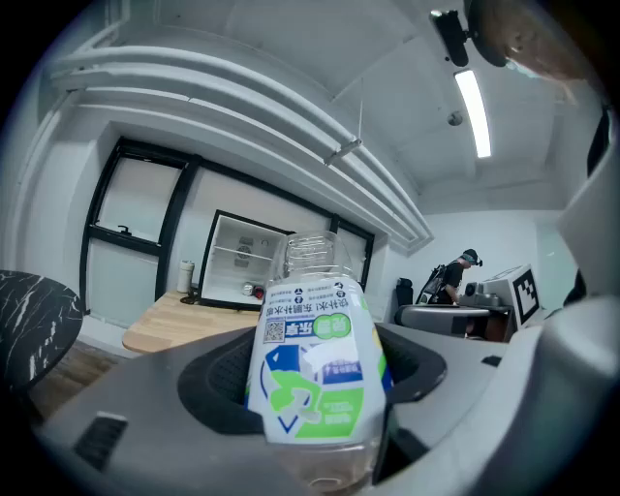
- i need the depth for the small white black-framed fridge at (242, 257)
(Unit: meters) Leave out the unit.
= 0.886
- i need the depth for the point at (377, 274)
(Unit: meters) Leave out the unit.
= 2.151
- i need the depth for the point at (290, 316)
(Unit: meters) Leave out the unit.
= 0.086
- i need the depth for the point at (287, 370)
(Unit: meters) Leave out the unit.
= 0.063
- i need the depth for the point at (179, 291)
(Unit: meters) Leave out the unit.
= 0.635
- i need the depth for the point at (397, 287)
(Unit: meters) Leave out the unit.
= 2.372
